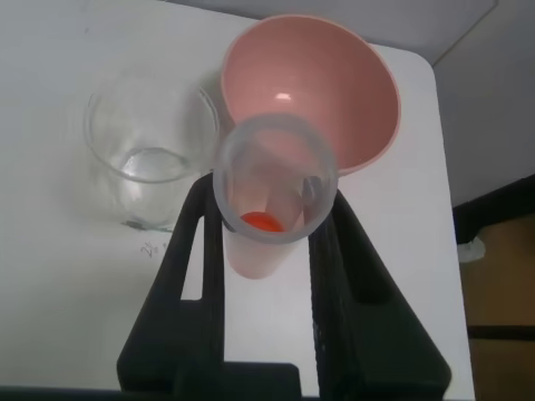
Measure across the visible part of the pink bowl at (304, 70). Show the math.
Physical size ≈ 15.3 cm
Edge pixels: (230, 45), (397, 128)
Size in pixels = √((397 - 230)² + (128 - 45)²) = 186 px
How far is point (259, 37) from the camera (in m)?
0.321
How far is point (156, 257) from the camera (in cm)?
29.5
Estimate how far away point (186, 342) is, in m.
0.073
